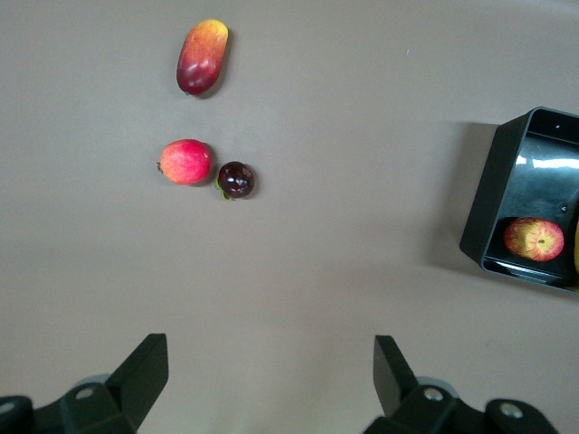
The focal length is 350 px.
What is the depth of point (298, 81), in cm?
58.5
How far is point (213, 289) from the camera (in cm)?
64.3
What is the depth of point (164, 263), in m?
0.641
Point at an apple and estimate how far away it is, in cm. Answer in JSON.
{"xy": [533, 240], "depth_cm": 53.4}
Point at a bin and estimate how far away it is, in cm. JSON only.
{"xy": [492, 194], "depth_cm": 52.9}
